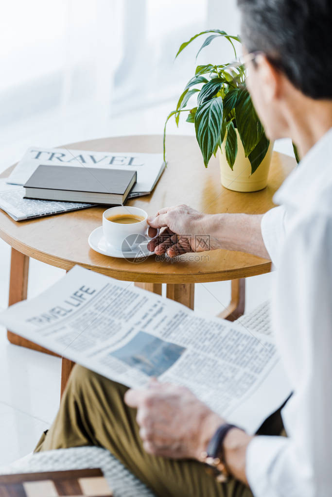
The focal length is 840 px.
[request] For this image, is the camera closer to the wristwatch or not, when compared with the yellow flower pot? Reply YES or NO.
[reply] YES
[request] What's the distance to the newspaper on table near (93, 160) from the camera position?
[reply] The distance from the camera to the newspaper on table near (93, 160) comes out to 1.97 m.
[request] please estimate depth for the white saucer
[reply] Along the camera's viewing axis, the white saucer is 1.62 m out.
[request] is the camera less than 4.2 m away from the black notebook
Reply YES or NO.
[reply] YES
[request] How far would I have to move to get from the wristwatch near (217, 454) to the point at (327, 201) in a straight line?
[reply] The vector from the wristwatch near (217, 454) to the point at (327, 201) has a length of 0.41 m.
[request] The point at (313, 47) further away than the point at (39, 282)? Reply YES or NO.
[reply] NO
